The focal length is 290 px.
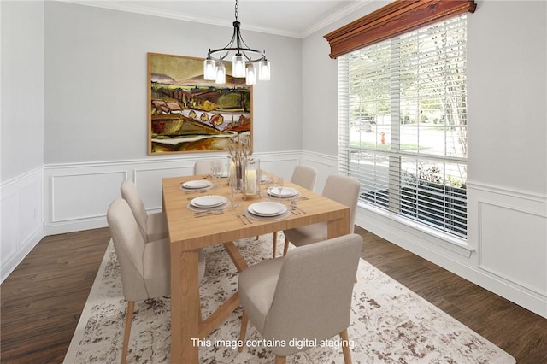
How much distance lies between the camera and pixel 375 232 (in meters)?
3.41

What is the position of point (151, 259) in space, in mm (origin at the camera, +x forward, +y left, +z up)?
(1693, 716, -455)

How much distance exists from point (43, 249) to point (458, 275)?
403 centimetres

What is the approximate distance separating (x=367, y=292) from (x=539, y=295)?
43.9 inches

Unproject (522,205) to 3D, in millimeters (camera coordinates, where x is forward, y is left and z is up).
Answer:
(2027, -1754, -165)

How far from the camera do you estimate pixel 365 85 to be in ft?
11.4

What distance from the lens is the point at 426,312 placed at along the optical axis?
6.45 ft

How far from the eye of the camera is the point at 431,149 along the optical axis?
2734 millimetres

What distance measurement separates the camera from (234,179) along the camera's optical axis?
2.16m

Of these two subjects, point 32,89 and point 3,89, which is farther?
point 32,89

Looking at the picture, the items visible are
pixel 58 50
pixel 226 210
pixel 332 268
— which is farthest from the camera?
pixel 58 50

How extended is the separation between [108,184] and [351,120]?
322 cm

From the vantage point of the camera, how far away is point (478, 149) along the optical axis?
228cm

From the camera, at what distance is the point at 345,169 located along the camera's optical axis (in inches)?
154

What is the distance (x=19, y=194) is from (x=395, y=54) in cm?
397

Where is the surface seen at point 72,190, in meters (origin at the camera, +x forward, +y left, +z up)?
(3.48, 2.43, -0.10)

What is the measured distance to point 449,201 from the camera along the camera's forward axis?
2.62 meters

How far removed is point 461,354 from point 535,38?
205 centimetres

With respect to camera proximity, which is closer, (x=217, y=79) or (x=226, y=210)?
(x=226, y=210)

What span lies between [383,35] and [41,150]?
3944 millimetres

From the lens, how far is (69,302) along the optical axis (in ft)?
6.86

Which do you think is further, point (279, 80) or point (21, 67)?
point (279, 80)

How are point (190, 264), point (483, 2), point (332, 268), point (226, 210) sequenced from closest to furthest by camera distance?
point (332, 268) < point (190, 264) < point (226, 210) < point (483, 2)
